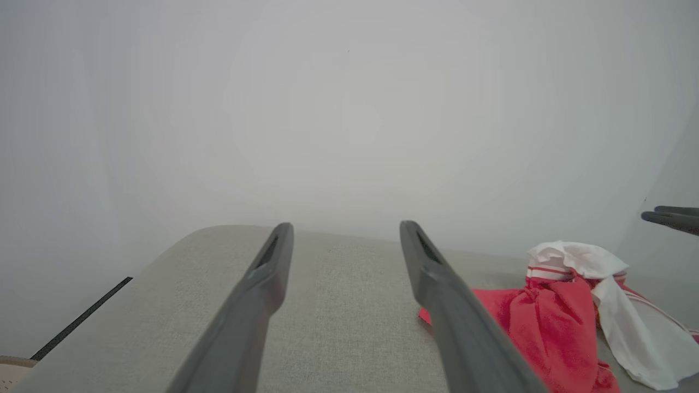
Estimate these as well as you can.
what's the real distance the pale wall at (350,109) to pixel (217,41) Approximately 282 mm.
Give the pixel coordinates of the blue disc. Not visible.
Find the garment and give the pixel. (524,328)
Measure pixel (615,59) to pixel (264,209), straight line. Approximately 834 mm.
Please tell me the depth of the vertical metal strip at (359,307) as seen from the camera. Not in frame.
